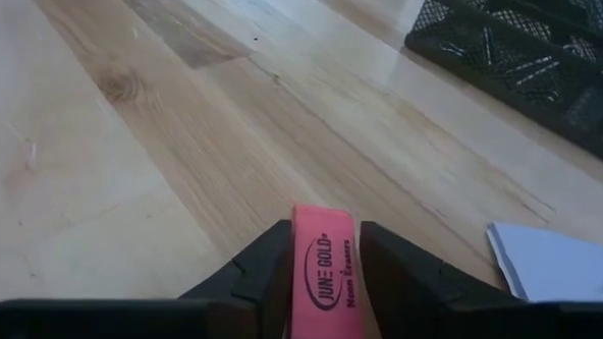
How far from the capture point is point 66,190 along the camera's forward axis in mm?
100

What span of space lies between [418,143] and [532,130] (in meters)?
0.075

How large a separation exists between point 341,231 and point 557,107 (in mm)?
161

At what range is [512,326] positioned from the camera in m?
0.043

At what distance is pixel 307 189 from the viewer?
0.393 ft

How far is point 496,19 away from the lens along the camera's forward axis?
18.4 centimetres

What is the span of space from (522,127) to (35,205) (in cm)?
21.5

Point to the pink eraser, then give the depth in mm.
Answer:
(325,276), 89 mm

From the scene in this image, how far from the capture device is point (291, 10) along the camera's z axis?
217 millimetres

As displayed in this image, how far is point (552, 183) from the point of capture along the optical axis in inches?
5.94

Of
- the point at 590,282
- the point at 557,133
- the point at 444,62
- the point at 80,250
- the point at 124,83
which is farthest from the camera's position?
the point at 444,62

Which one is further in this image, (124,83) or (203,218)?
(124,83)

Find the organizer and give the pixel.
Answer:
(539, 52)

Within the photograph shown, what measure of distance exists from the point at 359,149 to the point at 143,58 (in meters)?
0.107

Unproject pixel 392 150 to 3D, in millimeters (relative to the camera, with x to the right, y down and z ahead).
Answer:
(39, -8, 144)

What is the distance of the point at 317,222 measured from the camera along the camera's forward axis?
0.332ft

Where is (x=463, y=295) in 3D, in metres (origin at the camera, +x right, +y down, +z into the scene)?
(0.030, 0.023, 0.061)

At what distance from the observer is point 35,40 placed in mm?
146

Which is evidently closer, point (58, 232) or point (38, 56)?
point (58, 232)
